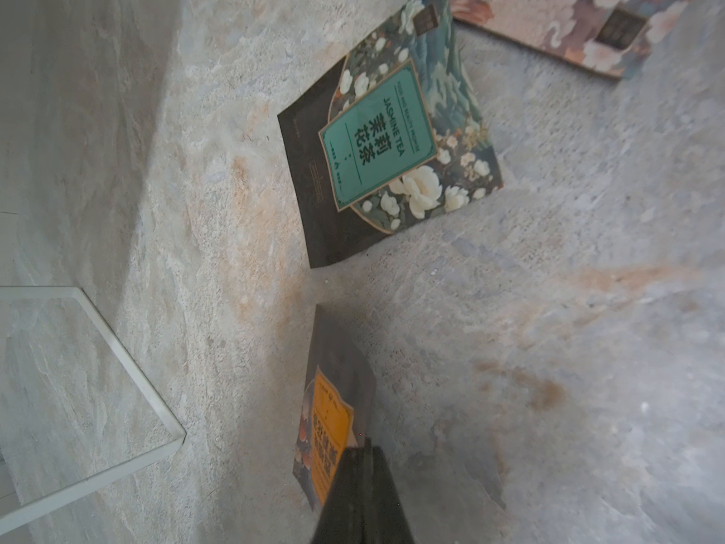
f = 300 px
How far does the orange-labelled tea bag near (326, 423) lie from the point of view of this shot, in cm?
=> 13.5 cm
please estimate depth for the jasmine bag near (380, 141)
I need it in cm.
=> 13.0 cm
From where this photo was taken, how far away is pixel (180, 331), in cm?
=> 21.1 cm
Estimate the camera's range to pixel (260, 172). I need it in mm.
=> 169 mm
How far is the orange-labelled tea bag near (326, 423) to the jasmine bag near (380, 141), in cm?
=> 11.8 cm
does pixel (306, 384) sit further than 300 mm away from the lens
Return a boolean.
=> false
